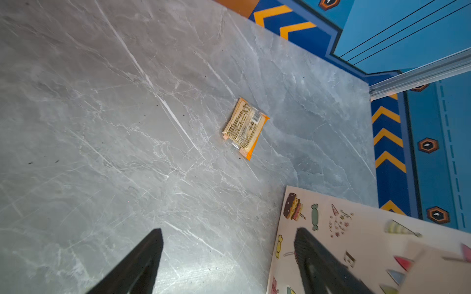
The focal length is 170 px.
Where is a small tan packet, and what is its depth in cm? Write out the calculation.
Location: (244, 127)
Opposite edges: (236, 146), (255, 108)
Apparent size = √((255 − 236)² + (146 − 108)²) = 42 px
Actual size ≈ 8.9 cm
Distance = focal length × actual size / apparent size = 170 × 8.9 / 42 = 36.0 cm
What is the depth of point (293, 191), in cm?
34.3
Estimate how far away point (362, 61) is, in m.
0.54
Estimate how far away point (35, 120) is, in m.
0.21
